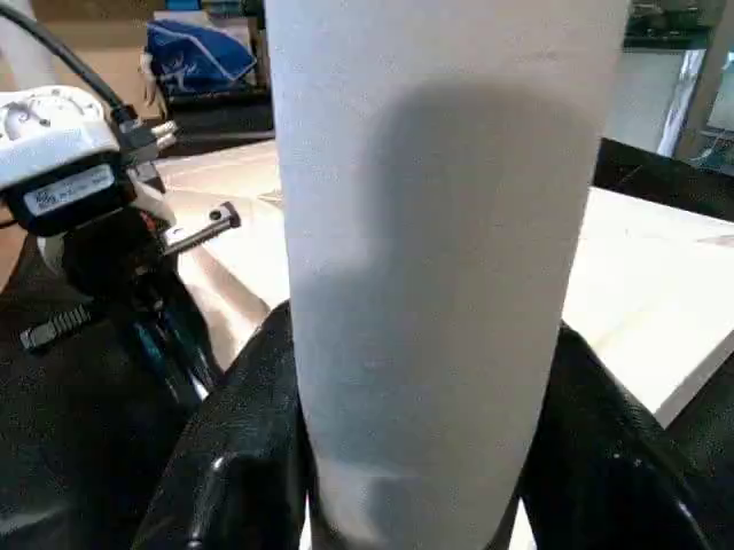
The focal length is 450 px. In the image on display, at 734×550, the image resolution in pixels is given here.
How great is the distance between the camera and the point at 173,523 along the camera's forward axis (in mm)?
50

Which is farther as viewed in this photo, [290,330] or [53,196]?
[53,196]

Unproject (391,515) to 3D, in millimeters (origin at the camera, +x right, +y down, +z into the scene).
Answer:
(4, 36, 68)

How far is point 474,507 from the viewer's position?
0.228 feet

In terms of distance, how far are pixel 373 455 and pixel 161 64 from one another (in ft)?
4.720

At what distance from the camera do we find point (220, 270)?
374 millimetres

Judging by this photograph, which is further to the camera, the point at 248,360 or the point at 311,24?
the point at 248,360

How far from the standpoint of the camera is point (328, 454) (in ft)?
0.220

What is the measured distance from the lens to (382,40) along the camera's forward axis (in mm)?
43

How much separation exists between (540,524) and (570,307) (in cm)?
28.3

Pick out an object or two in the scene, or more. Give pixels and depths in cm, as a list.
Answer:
- tube (436, 229): 4.9 cm

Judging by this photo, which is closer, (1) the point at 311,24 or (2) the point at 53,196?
(1) the point at 311,24

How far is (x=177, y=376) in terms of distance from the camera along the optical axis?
225 mm

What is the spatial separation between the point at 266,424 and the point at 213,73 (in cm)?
142.6

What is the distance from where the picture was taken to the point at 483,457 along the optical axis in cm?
6.5

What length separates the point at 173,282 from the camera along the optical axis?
236 mm

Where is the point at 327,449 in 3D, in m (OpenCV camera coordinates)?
(-0.006, 0.025, 0.067)

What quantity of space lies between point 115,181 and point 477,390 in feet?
0.588
